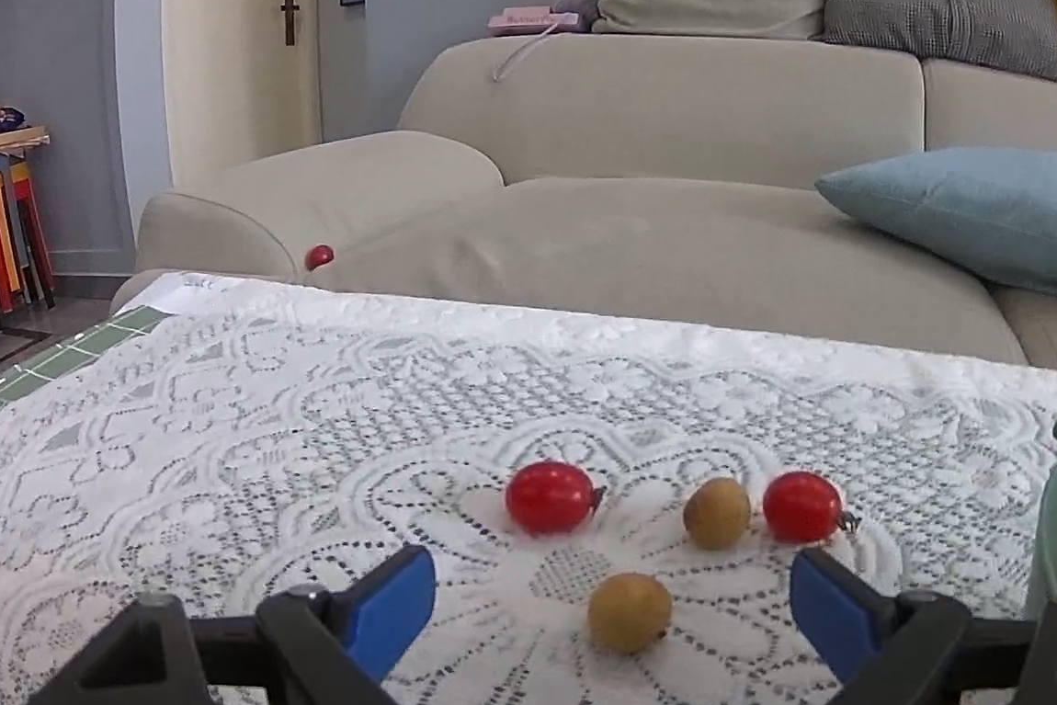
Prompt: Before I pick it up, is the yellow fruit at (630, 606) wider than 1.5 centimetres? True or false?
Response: True

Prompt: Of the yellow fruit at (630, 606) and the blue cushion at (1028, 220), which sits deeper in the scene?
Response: blue cushion

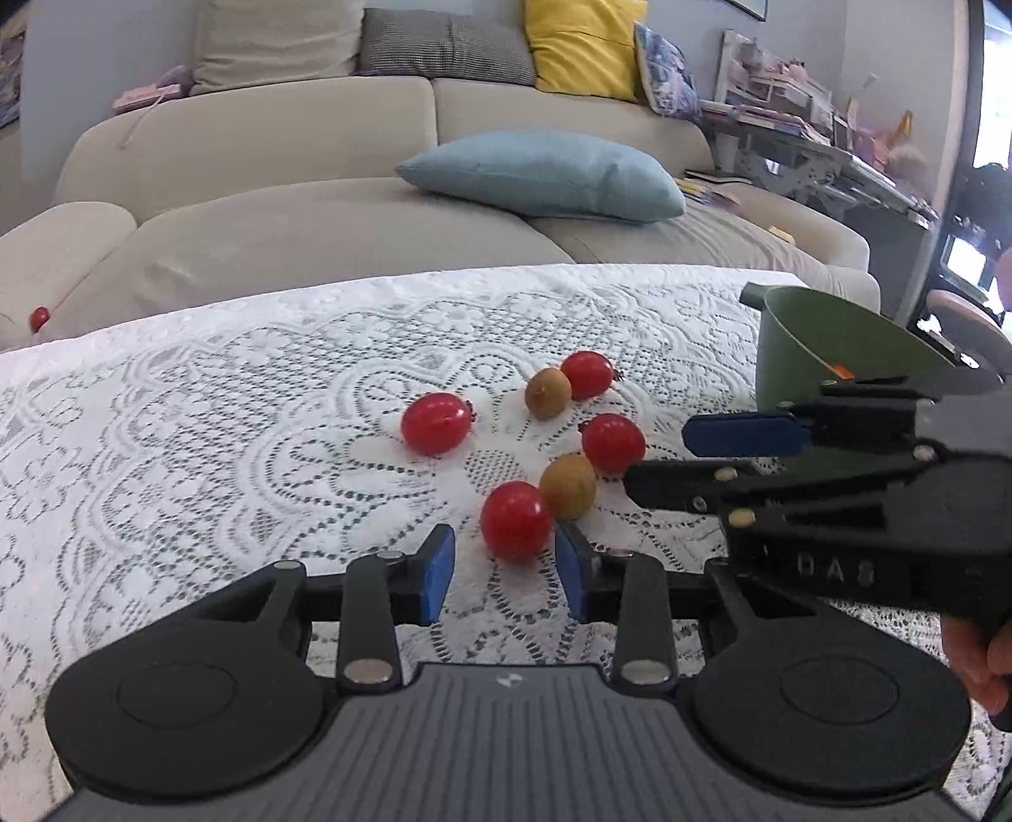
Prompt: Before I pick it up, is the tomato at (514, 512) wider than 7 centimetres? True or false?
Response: False

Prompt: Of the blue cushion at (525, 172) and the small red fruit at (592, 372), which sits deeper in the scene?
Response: blue cushion

